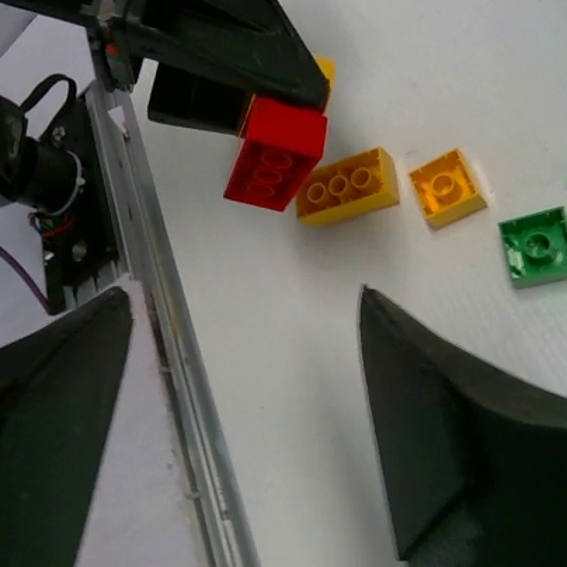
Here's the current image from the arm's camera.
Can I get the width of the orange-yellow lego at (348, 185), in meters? I'd say 0.037 meters.
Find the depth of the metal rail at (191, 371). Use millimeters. Estimated at 421 millimeters.
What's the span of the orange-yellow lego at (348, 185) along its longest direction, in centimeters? 6.8 centimeters end to end.
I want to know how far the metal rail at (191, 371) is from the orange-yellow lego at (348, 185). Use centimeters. That's roughly 18.9 centimeters.
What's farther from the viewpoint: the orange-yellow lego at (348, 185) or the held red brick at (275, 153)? That's the orange-yellow lego.
